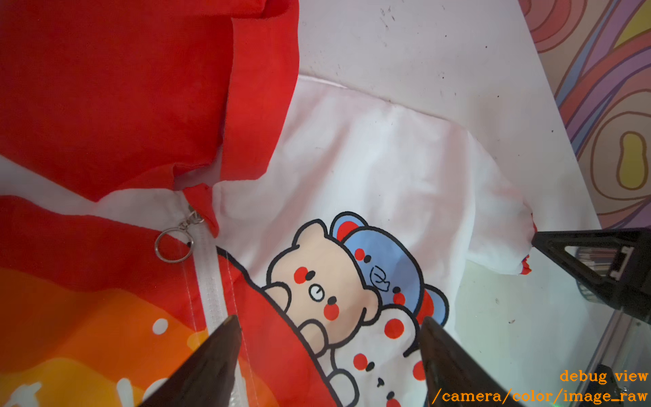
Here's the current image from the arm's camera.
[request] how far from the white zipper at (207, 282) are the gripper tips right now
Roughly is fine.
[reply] 4 in.
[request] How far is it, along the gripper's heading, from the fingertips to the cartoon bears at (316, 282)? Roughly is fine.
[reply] 3 in.
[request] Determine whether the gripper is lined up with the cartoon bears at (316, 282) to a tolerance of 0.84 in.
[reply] No.
